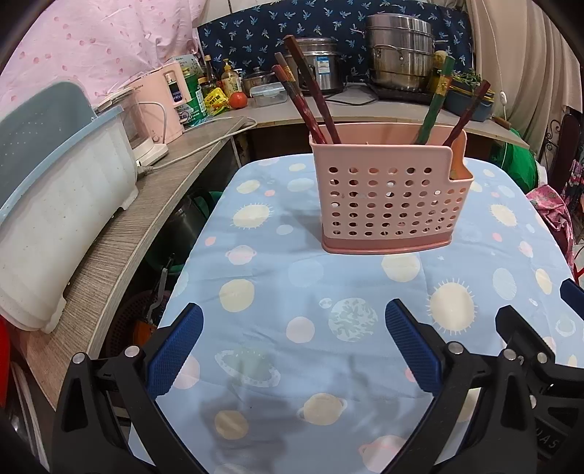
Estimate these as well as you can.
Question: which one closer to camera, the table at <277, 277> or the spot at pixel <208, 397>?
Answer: the spot at pixel <208, 397>

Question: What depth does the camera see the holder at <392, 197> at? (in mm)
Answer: around 211 millimetres

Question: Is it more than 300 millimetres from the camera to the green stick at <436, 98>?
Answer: no

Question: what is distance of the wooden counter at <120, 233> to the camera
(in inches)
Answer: around 11.1 inches

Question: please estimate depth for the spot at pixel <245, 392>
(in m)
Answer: around 0.178 metres

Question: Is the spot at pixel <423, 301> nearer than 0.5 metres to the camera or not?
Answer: yes

